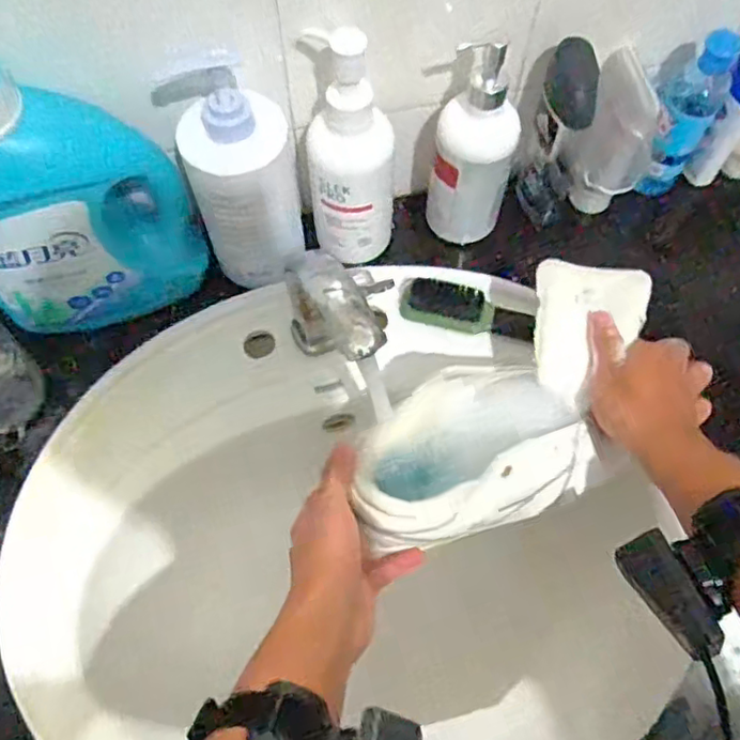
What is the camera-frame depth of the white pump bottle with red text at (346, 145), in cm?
53.3
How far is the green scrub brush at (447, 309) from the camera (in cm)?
59.4
